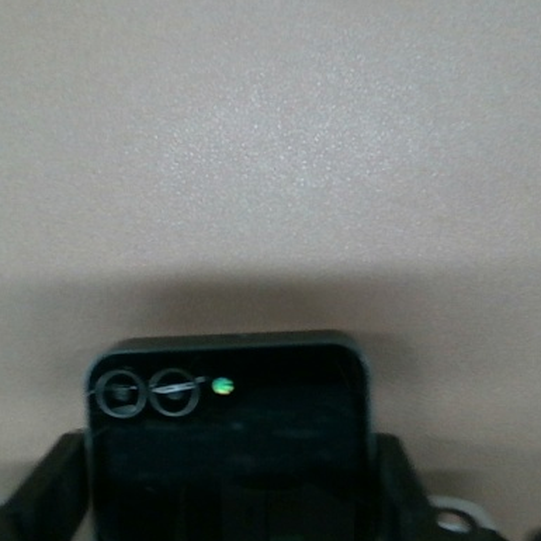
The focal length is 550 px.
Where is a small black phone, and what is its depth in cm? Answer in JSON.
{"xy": [232, 448], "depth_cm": 13.2}
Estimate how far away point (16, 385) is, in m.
0.151
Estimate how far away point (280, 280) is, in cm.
14.8
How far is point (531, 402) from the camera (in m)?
0.146
